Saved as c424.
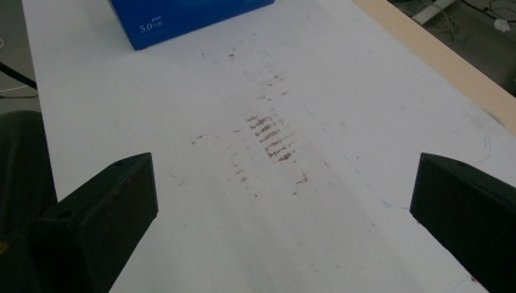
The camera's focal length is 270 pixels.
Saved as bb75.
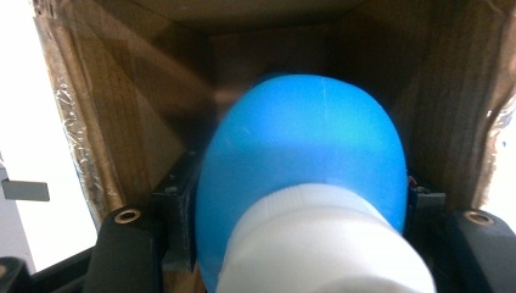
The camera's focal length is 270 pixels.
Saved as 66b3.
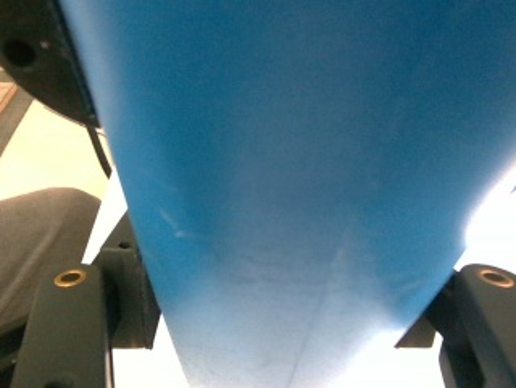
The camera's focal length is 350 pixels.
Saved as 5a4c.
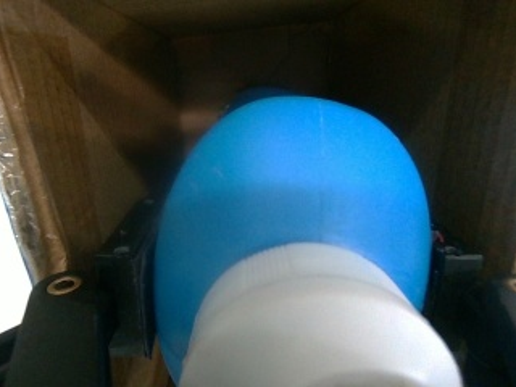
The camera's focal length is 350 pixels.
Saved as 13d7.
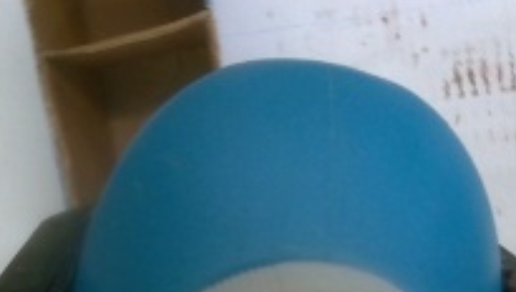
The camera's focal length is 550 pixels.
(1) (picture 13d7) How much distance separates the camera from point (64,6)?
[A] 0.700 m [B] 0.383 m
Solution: B
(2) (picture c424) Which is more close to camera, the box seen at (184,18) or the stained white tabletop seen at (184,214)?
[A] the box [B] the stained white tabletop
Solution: B
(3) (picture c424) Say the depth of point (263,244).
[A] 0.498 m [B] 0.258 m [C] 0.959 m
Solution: B
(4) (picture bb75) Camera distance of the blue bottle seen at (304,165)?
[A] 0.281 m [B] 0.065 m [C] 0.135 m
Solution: B
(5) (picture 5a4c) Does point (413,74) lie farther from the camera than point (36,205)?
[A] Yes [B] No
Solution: A
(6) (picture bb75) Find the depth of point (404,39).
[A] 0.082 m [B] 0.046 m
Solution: A
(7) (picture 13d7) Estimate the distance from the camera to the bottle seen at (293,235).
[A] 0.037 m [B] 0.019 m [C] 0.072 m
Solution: C
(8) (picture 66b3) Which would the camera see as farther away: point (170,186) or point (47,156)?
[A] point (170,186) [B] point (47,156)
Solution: B
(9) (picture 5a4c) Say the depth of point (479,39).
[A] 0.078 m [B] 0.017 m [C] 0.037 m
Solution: A
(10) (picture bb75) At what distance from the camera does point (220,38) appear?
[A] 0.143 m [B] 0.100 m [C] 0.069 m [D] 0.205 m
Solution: D
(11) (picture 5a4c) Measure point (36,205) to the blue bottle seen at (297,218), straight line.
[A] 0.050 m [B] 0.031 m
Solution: A
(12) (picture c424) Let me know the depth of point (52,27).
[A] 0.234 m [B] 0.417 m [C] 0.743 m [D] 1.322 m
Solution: B
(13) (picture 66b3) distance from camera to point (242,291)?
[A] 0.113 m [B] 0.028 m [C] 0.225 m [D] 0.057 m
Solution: D
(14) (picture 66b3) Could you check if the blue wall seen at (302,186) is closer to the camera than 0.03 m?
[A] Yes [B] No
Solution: B
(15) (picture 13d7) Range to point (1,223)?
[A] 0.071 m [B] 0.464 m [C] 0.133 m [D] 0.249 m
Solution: B
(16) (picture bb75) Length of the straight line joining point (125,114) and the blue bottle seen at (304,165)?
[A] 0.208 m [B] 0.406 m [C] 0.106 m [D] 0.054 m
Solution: D
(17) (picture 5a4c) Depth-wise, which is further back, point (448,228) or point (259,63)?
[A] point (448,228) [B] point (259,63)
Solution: B
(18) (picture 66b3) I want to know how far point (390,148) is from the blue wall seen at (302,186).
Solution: 0.010 m
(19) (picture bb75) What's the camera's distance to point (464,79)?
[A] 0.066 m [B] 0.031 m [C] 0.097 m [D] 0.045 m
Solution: A
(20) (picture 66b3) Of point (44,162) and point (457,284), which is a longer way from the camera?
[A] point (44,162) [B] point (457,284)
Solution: A
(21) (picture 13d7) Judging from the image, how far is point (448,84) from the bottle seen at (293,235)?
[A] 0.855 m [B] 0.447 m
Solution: B
